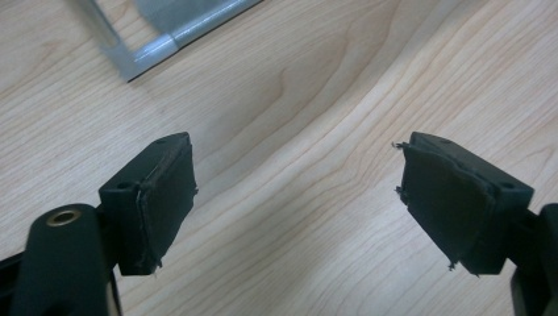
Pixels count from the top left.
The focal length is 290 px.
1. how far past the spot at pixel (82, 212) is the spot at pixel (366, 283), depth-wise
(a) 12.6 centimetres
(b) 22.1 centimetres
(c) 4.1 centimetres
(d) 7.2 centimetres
d
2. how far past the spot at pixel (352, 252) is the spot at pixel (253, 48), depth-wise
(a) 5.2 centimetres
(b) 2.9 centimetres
b
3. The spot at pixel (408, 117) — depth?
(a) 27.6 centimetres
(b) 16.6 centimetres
b
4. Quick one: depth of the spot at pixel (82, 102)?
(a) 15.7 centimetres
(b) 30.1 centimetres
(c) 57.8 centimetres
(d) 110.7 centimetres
a
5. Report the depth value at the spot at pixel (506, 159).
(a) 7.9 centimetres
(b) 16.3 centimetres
b
